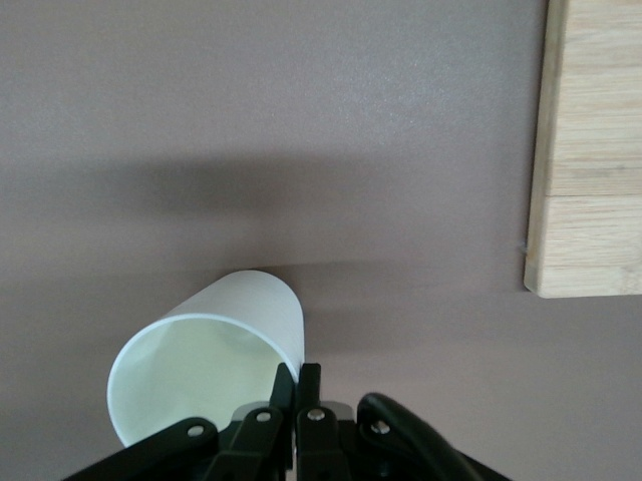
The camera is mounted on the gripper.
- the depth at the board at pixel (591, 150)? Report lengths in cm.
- It's 18.5cm away.
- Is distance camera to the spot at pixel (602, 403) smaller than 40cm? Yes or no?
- yes
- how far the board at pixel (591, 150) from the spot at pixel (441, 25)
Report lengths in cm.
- About 9.4cm.
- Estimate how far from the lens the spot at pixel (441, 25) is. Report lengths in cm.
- Roughly 18.4cm from the viewpoint.
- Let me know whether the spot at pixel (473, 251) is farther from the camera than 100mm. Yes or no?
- yes
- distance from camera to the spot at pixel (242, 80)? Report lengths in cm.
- I'd say 18.9cm.
